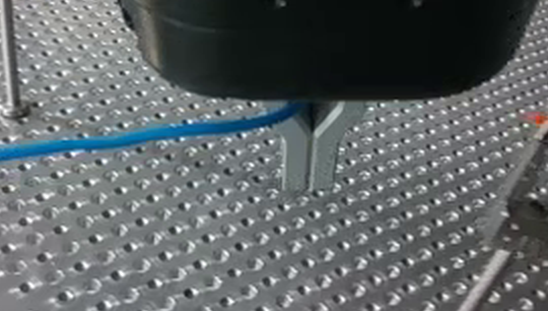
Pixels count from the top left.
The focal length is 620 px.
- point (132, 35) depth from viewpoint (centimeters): 50.9
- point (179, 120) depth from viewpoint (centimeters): 43.7
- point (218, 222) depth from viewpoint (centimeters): 37.2
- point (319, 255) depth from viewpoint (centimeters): 36.9
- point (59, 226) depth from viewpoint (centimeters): 34.8
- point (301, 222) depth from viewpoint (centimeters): 38.9
